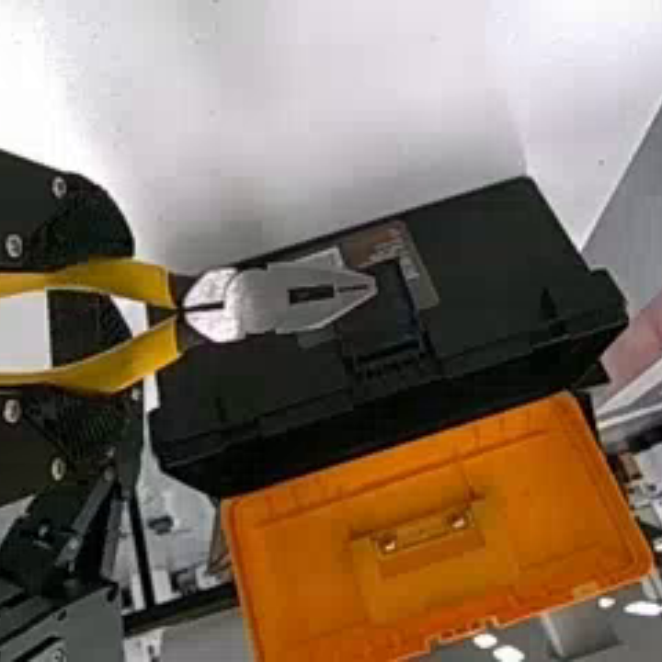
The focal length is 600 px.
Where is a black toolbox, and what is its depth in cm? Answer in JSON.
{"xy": [492, 321], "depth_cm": 42.8}
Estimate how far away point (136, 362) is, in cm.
16.8
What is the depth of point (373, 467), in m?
0.606
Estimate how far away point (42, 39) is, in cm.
27.1
